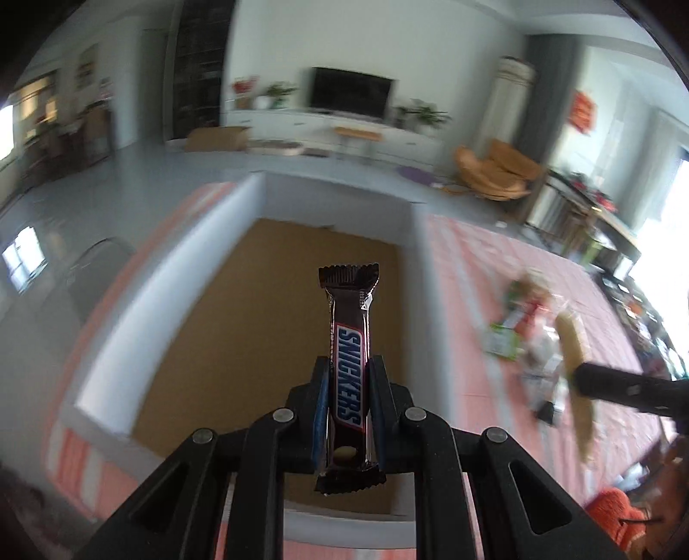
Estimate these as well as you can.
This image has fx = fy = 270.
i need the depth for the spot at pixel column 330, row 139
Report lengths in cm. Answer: 244.7 centimetres
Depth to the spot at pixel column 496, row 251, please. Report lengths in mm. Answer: 619 millimetres
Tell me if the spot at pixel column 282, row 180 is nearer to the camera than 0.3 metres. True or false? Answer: false
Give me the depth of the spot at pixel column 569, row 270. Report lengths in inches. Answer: 27.0 inches
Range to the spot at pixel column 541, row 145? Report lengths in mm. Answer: 1811 millimetres
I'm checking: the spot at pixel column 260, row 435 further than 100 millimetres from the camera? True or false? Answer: false
